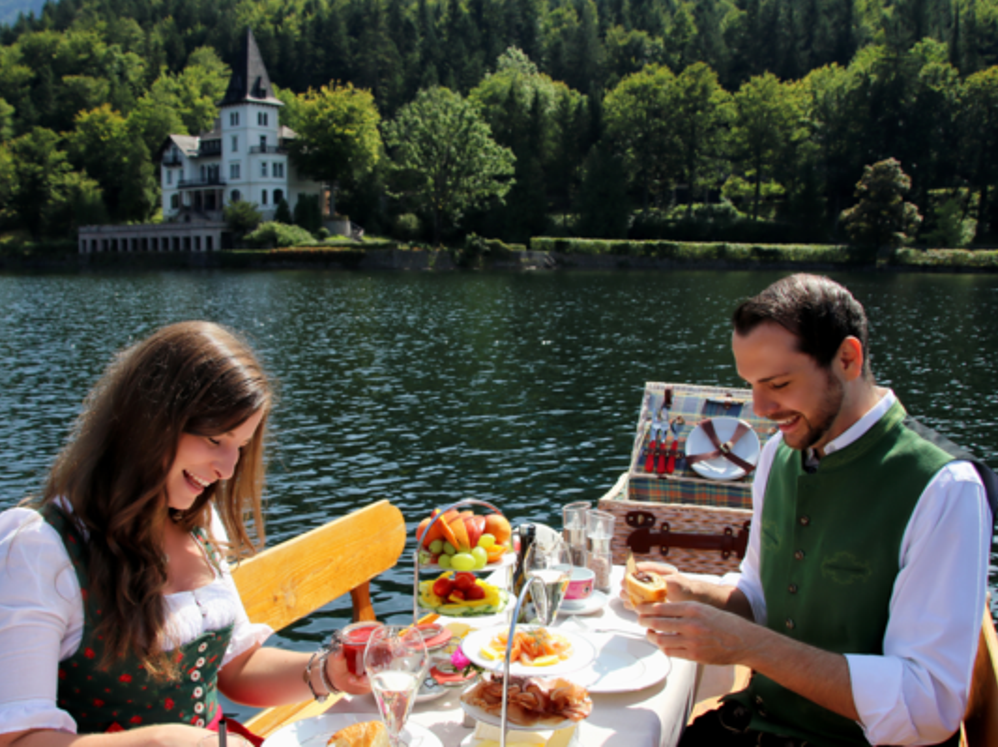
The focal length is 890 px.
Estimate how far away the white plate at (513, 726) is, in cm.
220.9
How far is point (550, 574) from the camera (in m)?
2.793
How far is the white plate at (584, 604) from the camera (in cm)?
318.8
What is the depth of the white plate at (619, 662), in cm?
271.1
